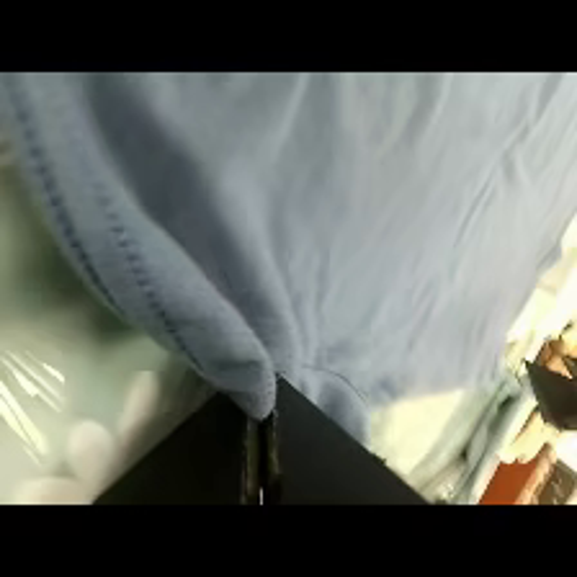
Looking at this photo, what's the depth of pixel (x=99, y=403)?
(A) 11cm
(B) 18cm
(B) 18cm

Compute the depth of pixel (x=367, y=274) in camera coordinates.
(A) 30cm
(B) 14cm
(C) 7cm
(A) 30cm

I'd like the distance from the camera to pixel (x=132, y=204).
(A) 40cm
(B) 16cm
(C) 25cm
(D) 64cm
(B) 16cm

Camera distance of pixel (x=374, y=160)?
(A) 51cm
(B) 25cm
(C) 103cm
(B) 25cm

Distance of pixel (x=189, y=171) from the lens?
(A) 4cm
(B) 8cm
(C) 17cm
(C) 17cm

How far does pixel (x=60, y=467) lie from the point of view of this shot?
(A) 18cm
(B) 9cm
(C) 5cm
(D) 2cm
(A) 18cm

